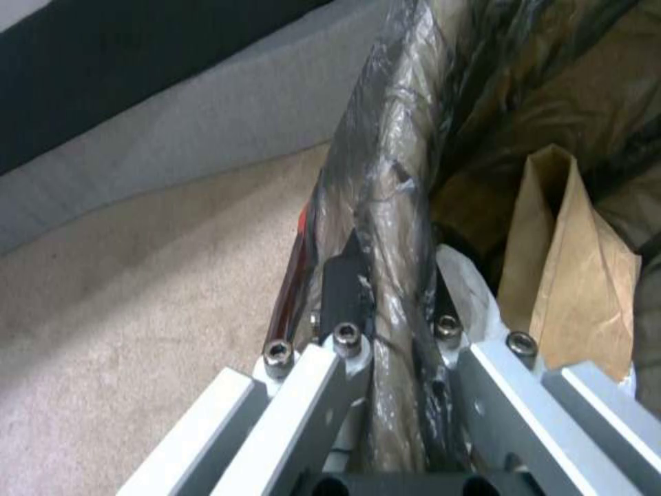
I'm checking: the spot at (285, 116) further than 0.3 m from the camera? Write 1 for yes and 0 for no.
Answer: 1
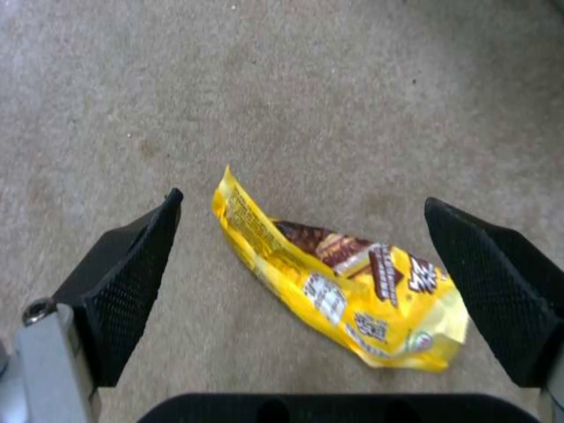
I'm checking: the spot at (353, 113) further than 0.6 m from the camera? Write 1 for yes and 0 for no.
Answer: 0
